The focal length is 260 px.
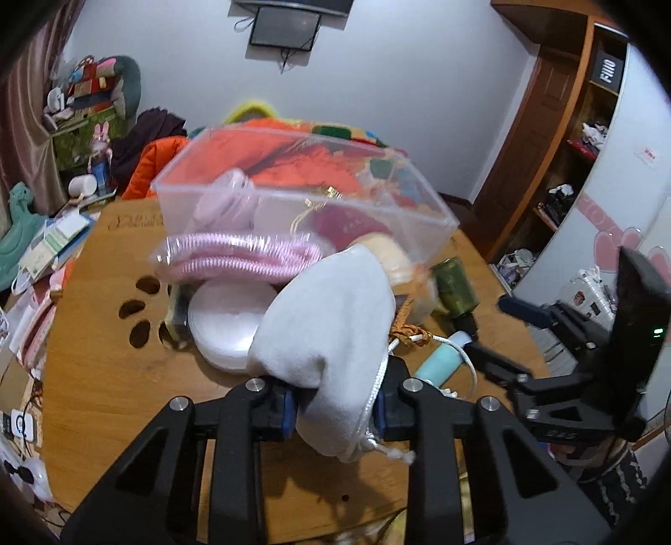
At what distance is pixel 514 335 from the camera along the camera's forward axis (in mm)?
251

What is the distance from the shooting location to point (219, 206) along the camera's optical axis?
0.17 m

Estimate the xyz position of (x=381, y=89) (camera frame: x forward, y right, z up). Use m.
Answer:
(1.486, 0.328, 1.297)

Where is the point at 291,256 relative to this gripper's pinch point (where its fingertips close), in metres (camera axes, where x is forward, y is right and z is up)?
(0.030, -0.028, 0.044)

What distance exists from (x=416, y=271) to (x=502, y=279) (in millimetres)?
1587

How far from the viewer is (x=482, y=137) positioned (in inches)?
73.94

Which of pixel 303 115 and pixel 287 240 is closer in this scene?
pixel 287 240

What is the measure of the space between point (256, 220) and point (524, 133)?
249.5 centimetres

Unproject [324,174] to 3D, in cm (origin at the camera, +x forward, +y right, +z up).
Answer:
(32.5, -1.5, 12.7)

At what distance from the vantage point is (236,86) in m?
1.27

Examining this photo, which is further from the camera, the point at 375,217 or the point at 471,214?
the point at 471,214

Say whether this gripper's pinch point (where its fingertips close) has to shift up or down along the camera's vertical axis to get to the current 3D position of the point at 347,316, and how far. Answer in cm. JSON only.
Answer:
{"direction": "up", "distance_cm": 1.8}

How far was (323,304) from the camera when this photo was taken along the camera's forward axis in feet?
0.31

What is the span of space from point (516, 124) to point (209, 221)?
102.83 inches

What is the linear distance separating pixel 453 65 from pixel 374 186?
1980 mm

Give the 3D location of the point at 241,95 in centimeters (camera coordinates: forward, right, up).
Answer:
(133.3, -62.2, 115.7)

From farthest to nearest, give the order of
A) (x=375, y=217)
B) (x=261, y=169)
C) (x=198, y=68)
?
(x=198, y=68) > (x=261, y=169) > (x=375, y=217)

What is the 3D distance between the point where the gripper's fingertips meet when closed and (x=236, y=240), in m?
0.08

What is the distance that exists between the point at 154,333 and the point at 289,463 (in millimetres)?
130

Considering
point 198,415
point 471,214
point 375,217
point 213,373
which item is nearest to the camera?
point 198,415

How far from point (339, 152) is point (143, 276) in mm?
266

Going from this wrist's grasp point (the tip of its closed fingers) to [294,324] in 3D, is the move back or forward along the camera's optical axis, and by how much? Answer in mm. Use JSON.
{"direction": "back", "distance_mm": 41}

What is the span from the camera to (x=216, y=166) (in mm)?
285

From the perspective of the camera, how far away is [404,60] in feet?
4.36

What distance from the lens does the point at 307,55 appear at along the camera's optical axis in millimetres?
1223

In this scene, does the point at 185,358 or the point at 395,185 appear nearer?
the point at 185,358

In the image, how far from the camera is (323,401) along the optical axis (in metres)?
0.08
